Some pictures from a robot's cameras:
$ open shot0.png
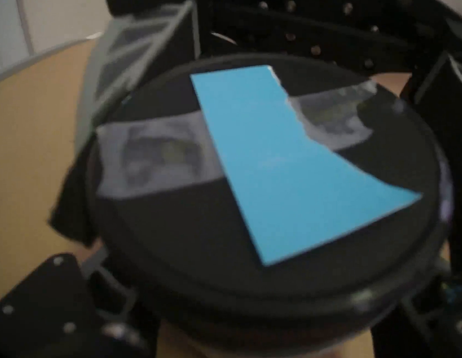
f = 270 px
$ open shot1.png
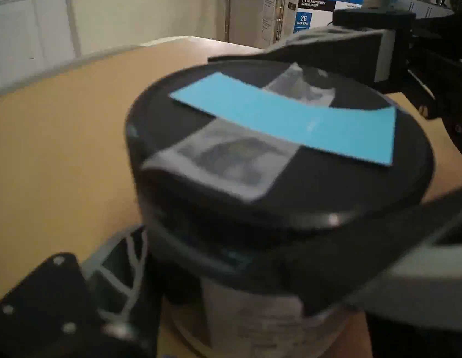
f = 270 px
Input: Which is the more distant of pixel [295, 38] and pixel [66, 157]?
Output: Pixel [66, 157]
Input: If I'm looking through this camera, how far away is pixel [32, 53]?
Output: Approximately 89.1 cm
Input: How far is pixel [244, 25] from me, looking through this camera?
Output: Approximately 96.2 cm
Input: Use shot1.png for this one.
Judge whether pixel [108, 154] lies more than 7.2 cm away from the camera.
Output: Yes
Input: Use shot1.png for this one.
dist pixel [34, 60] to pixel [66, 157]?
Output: Approximately 105.5 cm
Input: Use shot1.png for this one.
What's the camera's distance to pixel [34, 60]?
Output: Approximately 90.9 cm
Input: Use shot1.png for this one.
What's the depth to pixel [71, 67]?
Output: Approximately 28.3 cm
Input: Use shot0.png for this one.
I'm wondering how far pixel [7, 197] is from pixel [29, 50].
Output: Approximately 104.1 cm
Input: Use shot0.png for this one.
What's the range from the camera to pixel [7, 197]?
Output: Approximately 15.3 cm
